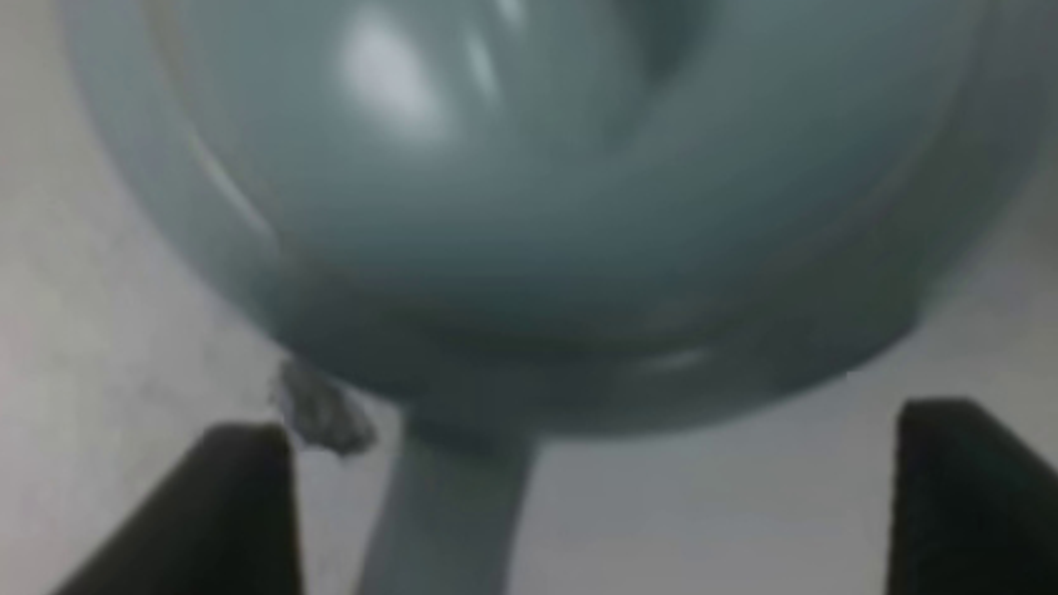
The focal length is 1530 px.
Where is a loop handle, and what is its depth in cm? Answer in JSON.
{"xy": [443, 571], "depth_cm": 17.3}
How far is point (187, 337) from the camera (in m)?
0.171
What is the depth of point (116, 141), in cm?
16.8
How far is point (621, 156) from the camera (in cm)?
15.8
